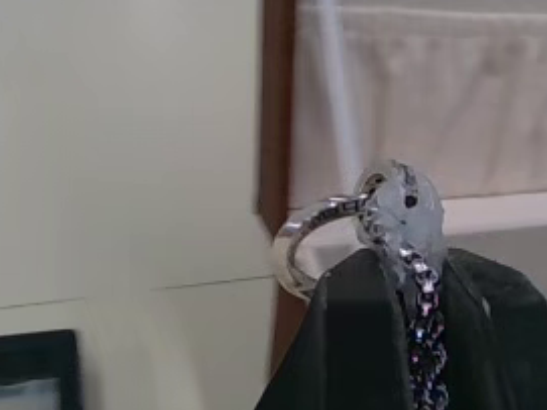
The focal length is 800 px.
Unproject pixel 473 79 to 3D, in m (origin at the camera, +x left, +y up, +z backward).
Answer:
(-0.061, 0.038, -0.238)

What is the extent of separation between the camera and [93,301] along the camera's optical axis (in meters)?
0.291

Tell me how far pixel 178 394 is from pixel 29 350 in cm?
4.7

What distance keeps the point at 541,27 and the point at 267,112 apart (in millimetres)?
89

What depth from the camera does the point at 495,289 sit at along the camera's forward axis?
7.9 cm

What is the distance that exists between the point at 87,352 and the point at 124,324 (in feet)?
0.056

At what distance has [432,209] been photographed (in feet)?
0.308

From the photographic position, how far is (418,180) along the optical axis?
97 mm

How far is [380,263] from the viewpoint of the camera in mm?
89

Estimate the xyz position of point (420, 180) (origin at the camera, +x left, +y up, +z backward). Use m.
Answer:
(-0.018, 0.003, -0.097)

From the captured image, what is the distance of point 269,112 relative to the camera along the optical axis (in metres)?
0.221

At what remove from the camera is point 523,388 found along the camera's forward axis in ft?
0.219

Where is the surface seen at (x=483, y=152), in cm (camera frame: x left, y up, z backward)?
(-6.7, 1.7, -24.8)

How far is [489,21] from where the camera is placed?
232 mm

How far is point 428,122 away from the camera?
0.239m
